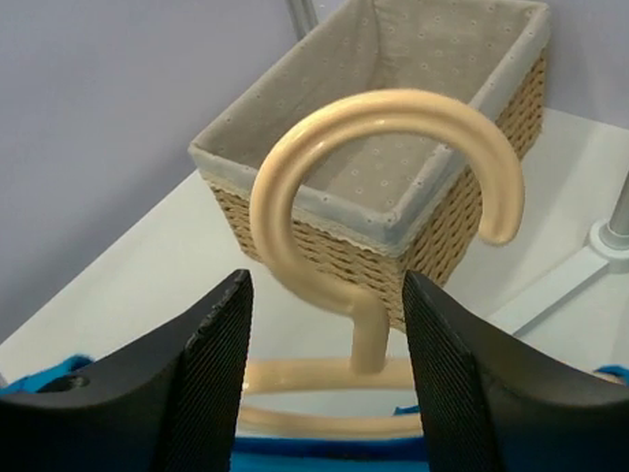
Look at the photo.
Compute the depth of the spot at (616,289) in camera coordinates. In centimetres, please. Number only.
53.3
Is it the case that the basket located at (456,215) is closer to the camera than the spot at (354,85)? True or false?
True.
What distance separates the spot at (367,47) from the camera? In centimetres, please. Number only.
71.6
Compute the depth of the spot at (471,15) in camera coordinates. In centimetres, please. Number only.
62.3
How far is the spot at (36,170) from me, looking through this camera? In centimetres, please. Number only.
67.6
Range to the spot at (130,298)? In centimetres, please. Number only.
68.6
How far into the scene is the spot at (175,214), counting from the camera? In centimetres, please. Number only.
76.3
